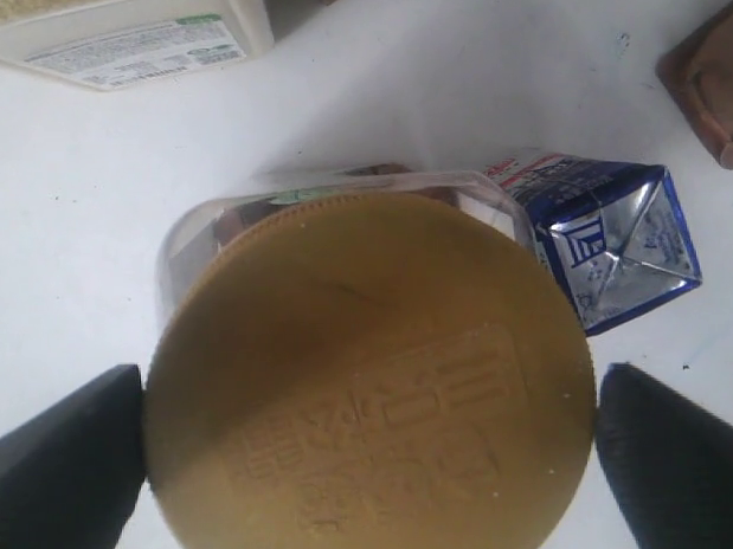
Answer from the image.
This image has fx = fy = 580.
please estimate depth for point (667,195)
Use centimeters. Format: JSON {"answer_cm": 17.6}
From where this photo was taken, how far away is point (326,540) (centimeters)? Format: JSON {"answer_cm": 11.2}
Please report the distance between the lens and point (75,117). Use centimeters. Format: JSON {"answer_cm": 24.8}
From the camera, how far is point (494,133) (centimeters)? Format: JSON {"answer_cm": 26.8}
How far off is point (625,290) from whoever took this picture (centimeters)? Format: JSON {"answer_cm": 18.2}
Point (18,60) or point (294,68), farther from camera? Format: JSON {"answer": "point (294,68)"}
